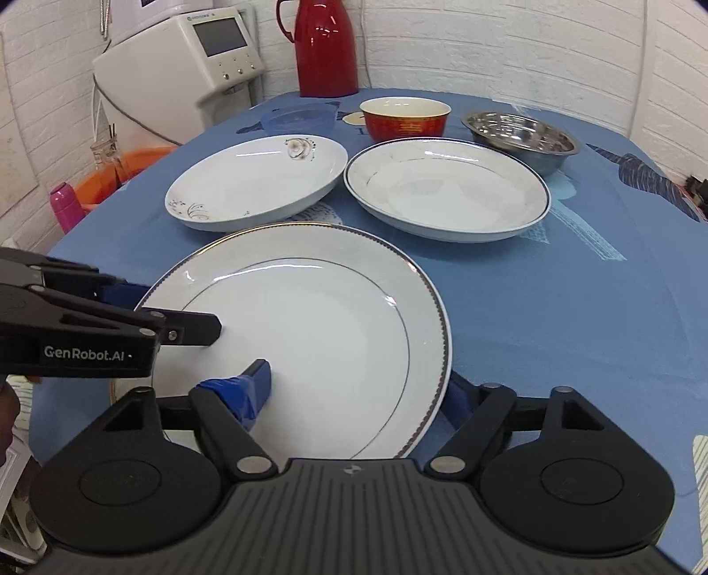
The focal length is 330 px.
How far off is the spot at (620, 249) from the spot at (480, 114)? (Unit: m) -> 0.240 m.
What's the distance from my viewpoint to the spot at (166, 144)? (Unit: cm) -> 71.6 cm.
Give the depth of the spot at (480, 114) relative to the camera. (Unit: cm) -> 35.8 cm.
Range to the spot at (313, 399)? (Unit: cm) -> 15.4 cm.
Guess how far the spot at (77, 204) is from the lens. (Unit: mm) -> 510 mm.
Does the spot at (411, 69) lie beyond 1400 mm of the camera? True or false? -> False.
